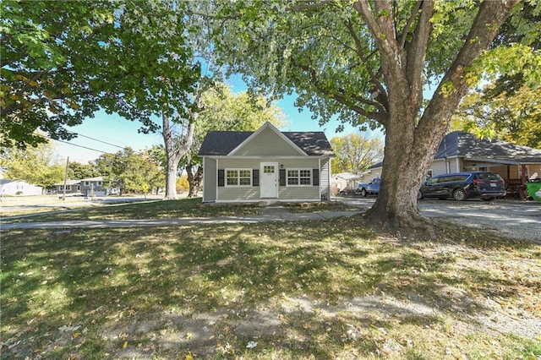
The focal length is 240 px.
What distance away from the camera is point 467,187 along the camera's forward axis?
13695 millimetres

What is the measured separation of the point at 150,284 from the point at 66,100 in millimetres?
8361

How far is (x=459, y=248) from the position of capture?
4.98 m

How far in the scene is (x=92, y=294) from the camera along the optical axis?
365 cm

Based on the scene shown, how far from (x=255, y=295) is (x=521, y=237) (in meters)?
6.58

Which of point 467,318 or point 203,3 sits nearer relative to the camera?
point 467,318

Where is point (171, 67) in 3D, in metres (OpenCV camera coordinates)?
(-3.06, -3.48, 7.39)

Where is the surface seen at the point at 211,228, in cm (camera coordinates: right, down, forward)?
(-170, 141, 696)

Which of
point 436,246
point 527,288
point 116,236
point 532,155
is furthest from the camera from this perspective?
point 532,155

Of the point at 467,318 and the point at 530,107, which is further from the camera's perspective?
the point at 530,107

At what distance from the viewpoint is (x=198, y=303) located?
333cm

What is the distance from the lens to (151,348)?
2.58 m

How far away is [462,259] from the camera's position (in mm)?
4449

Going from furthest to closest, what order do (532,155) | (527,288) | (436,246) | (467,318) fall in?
(532,155) > (436,246) > (527,288) > (467,318)

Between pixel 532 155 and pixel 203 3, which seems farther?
pixel 532 155

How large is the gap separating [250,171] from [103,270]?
10.8 m

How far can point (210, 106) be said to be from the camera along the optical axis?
24.0 meters

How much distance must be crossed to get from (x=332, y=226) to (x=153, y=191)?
2598 inches

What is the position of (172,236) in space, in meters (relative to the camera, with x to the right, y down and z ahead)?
(-2.47, 1.42, 6.08)

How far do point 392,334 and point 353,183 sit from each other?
35677mm

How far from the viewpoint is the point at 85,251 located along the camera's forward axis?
507cm

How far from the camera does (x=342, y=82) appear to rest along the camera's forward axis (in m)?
9.25

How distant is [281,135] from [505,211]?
35.5 ft
